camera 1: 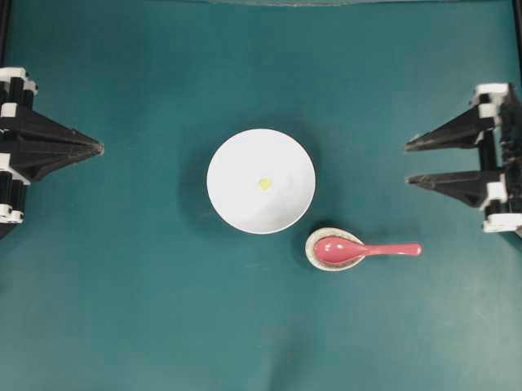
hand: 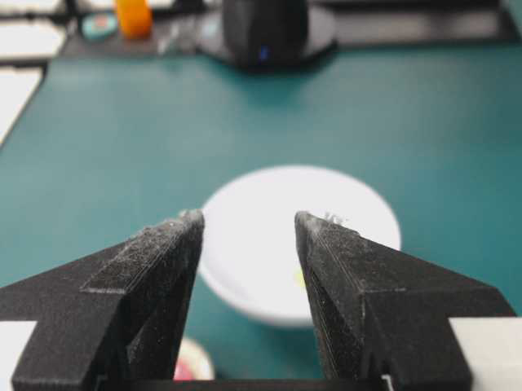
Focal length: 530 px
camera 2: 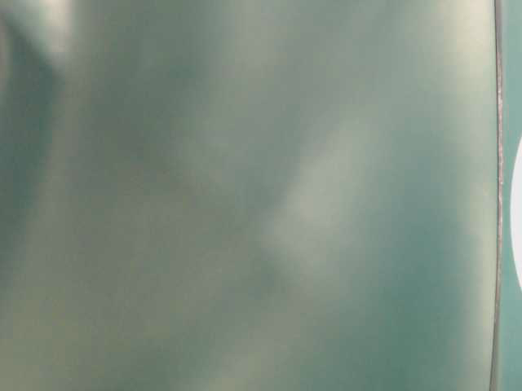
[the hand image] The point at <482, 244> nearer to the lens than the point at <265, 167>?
yes

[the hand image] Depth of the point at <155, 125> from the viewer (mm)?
I'd say 655 mm.

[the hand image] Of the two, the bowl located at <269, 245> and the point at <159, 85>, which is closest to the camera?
The bowl located at <269, 245> is in front.

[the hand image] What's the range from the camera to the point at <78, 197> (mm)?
I'd estimate 552 mm.

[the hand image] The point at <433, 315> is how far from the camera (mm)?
Roughly 81 mm from the viewpoint.

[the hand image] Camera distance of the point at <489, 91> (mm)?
Estimated at 678 mm.

